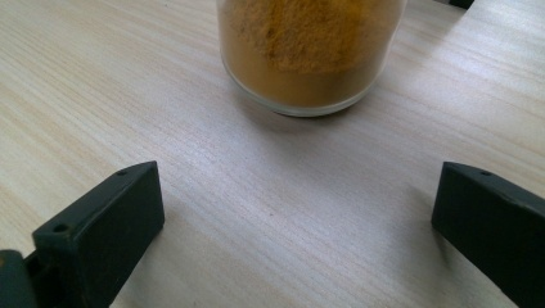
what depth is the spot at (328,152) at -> 140 mm
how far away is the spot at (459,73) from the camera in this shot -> 163 mm
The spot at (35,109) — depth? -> 150 mm
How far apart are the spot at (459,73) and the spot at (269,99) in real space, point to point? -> 117 mm
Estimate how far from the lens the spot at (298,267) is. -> 115 mm
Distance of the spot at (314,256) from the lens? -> 117 mm
